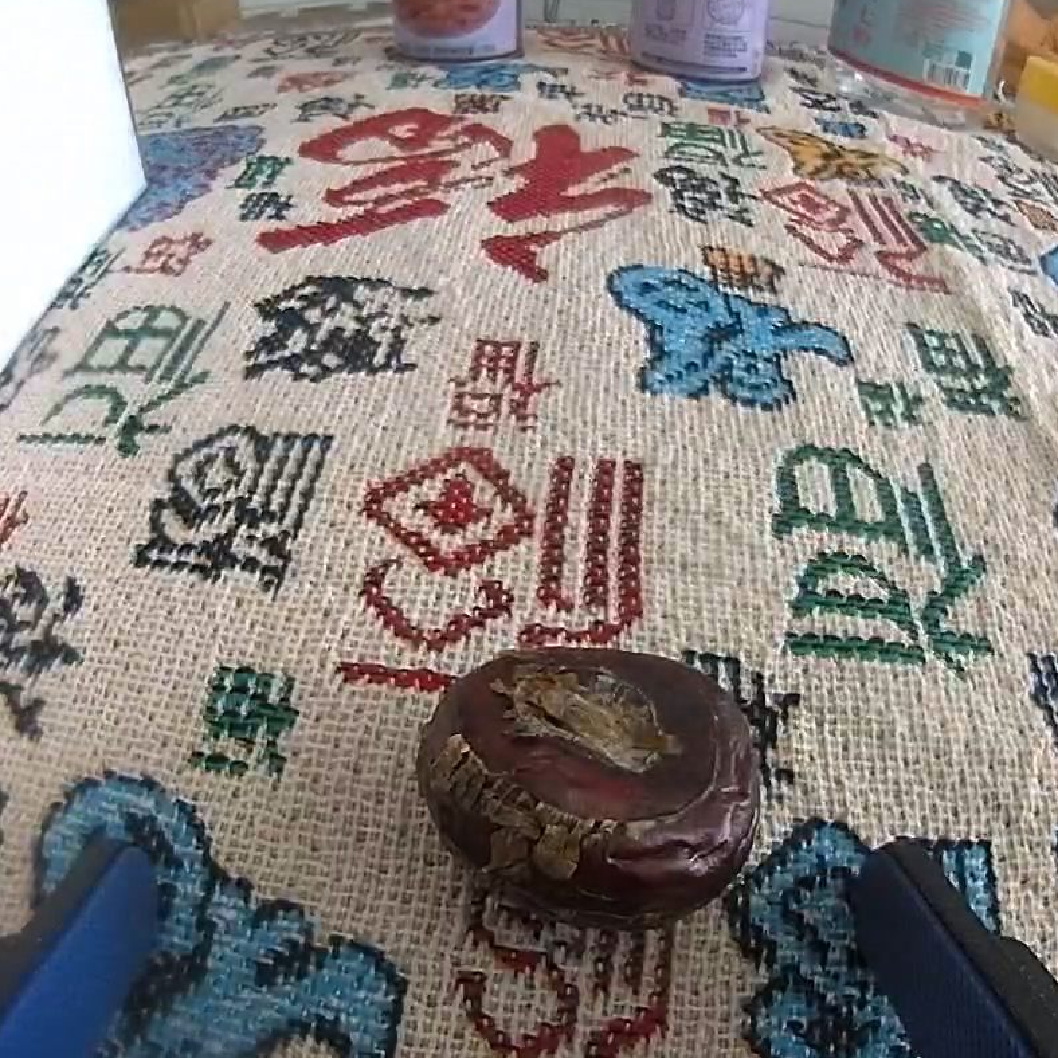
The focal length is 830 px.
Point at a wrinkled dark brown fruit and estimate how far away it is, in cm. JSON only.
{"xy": [599, 779], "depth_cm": 9.4}
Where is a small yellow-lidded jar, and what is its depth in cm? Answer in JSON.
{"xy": [1054, 100], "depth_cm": 28.2}
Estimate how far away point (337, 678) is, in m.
0.131
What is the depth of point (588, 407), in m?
0.171
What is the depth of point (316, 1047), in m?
0.098
